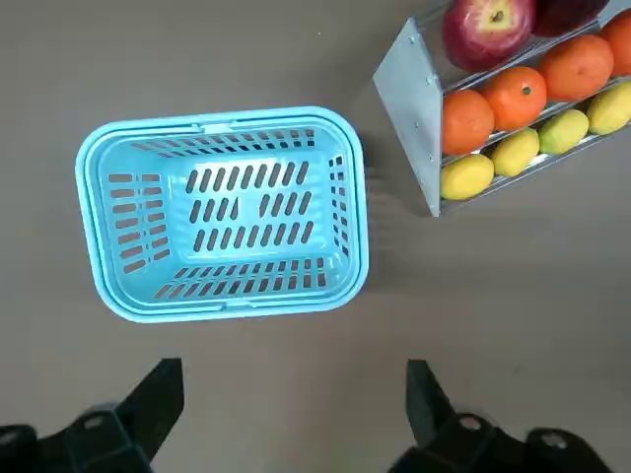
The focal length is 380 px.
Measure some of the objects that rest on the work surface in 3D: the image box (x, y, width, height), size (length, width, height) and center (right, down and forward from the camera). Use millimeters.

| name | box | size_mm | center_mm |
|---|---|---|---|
| blue plastic basket | [76, 107, 293, 215] | [318, 230, 176] | [-103, -31, 521] |

